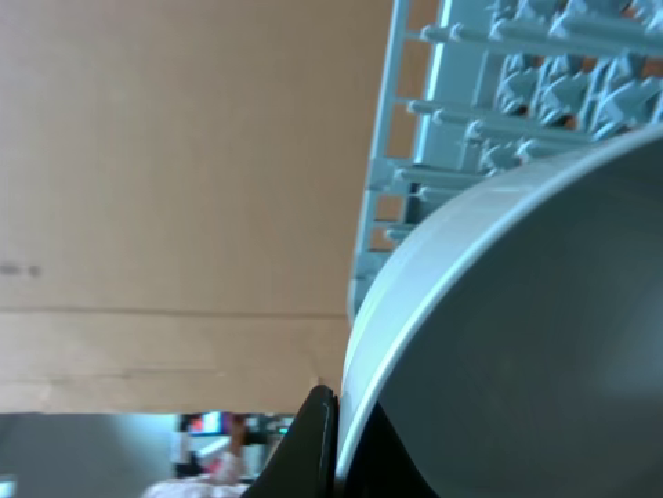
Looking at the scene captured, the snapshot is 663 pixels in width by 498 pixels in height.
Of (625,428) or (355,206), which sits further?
(355,206)

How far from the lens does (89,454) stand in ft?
7.85

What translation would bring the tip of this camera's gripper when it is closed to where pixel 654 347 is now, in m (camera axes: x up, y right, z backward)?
(0.006, 0.088, -0.027)

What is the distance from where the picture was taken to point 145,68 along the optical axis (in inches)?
17.40

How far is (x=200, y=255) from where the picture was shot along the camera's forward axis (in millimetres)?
515

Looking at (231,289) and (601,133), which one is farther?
(231,289)

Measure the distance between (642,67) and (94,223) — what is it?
493mm

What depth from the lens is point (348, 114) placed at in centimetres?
49.0

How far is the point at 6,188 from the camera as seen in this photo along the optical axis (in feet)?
1.50

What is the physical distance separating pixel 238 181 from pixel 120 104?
136 mm

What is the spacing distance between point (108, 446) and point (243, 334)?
7.627ft

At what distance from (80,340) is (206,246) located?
7.28 inches

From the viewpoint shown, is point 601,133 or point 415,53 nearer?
point 601,133

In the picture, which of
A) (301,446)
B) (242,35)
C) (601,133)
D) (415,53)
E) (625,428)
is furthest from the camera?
(242,35)

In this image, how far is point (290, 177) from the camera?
503 mm

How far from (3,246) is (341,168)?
1.208ft

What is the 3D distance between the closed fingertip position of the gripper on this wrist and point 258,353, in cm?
49.6

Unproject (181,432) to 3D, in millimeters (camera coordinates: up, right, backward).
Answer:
(-858, -701, -2109)

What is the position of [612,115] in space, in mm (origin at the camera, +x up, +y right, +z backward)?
(72, 151, -235)

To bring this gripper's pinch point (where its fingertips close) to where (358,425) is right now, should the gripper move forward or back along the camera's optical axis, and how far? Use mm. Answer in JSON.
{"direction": "back", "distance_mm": 29}

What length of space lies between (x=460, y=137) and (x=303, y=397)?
0.40 meters

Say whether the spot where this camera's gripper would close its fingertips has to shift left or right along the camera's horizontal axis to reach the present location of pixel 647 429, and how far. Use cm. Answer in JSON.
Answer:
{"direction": "right", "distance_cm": 8.8}

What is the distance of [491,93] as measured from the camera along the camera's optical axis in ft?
1.25

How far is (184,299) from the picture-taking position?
1.739 ft

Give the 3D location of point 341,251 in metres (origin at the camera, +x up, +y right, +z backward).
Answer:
(-0.003, 0.013, -0.543)

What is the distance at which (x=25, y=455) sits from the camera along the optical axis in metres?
2.35

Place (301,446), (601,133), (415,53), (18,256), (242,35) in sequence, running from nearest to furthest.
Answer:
1. (301,446)
2. (601,133)
3. (415,53)
4. (242,35)
5. (18,256)
